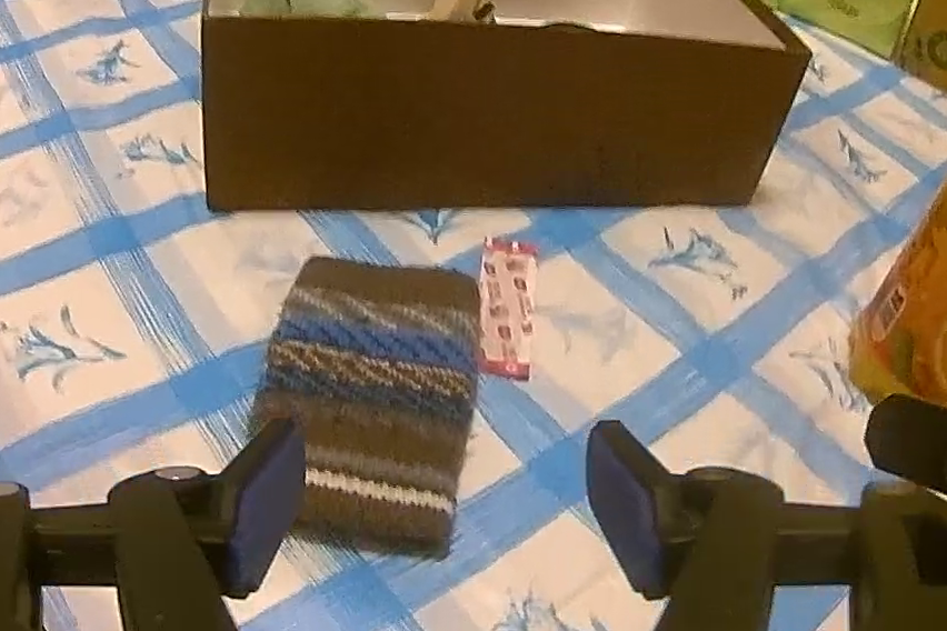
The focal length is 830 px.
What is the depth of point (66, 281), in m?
0.39
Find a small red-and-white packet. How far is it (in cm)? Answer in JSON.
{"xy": [509, 310], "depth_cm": 41.2}
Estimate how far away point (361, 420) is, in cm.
33.0
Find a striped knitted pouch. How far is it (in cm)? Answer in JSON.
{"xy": [365, 399], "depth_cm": 34.0}
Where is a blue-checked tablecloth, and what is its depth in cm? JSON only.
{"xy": [48, 154], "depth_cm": 45.7}
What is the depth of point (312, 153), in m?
0.43
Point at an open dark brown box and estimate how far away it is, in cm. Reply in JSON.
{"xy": [470, 121], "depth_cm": 43.1}
